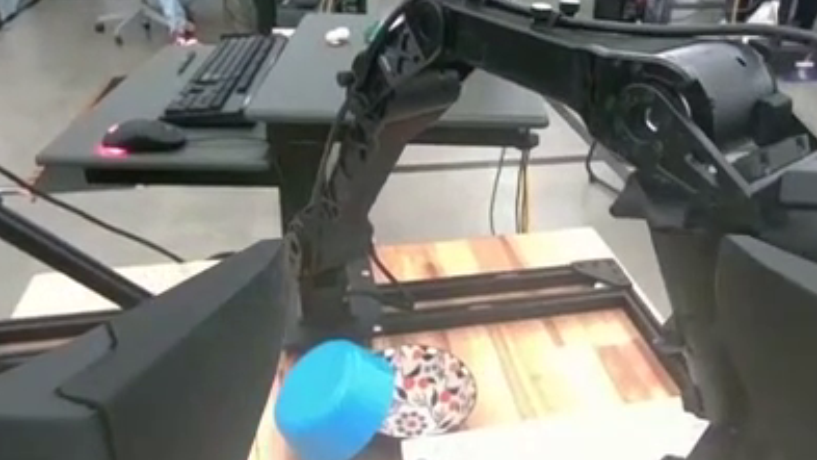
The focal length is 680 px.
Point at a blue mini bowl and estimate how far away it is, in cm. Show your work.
Location: (337, 388)
Edge pixels: (290, 445), (378, 356)
Size in pixels = sqrt((378 - 290)^2 + (445 - 356)^2) = 125 px
Actual size: about 10.5 cm
Depth = focal length * actual size / size in pixels = 680 * 10.5 / 125 = 57.1 cm
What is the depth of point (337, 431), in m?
0.574
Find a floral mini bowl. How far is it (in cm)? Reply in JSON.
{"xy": [435, 377], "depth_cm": 67.8}
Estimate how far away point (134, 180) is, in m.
1.034
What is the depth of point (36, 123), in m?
3.337
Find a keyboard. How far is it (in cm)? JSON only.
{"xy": [208, 105], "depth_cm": 114.0}
